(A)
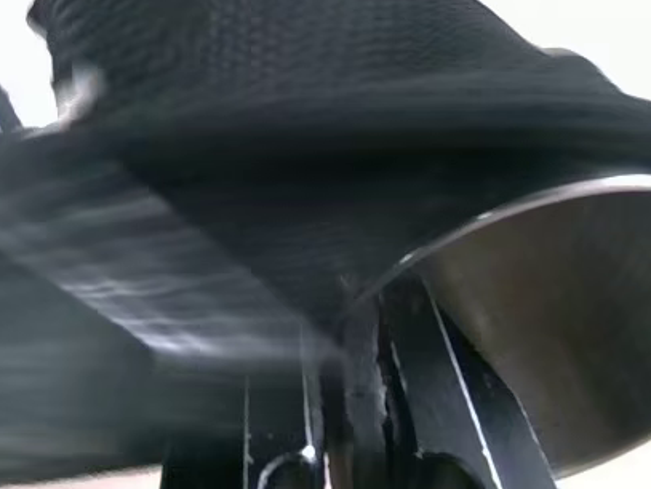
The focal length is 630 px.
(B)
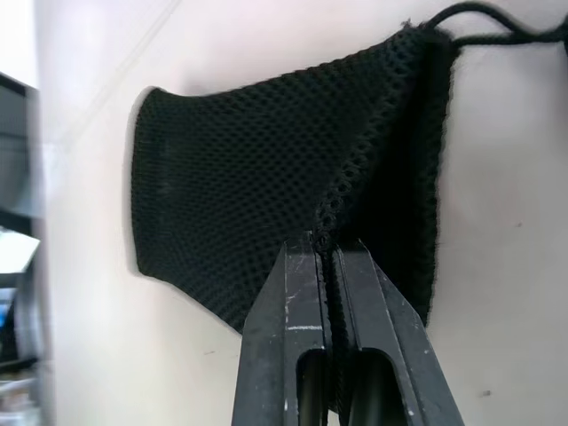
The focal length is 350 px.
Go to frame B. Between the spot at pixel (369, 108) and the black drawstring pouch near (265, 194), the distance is 2 in.
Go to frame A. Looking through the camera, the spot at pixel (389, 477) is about 3 in away.
